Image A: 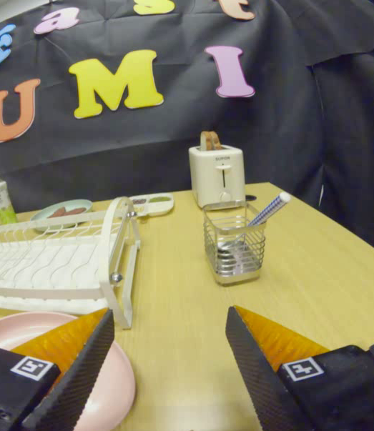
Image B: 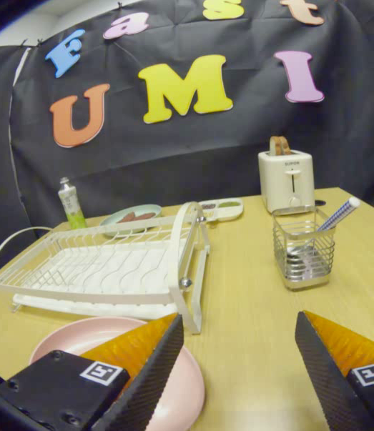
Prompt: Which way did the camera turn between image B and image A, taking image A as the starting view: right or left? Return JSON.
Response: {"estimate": "left"}

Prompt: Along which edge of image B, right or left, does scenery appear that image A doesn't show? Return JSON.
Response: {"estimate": "left"}

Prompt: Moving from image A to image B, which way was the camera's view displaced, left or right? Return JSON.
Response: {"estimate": "left"}

